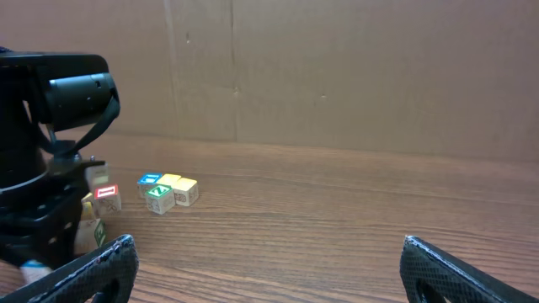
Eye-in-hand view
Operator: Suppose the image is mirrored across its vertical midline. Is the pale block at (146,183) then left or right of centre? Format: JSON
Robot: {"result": "right"}
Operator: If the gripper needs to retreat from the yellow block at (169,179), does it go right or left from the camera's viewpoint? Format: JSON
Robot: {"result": "right"}
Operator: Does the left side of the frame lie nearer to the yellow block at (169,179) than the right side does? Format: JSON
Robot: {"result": "yes"}
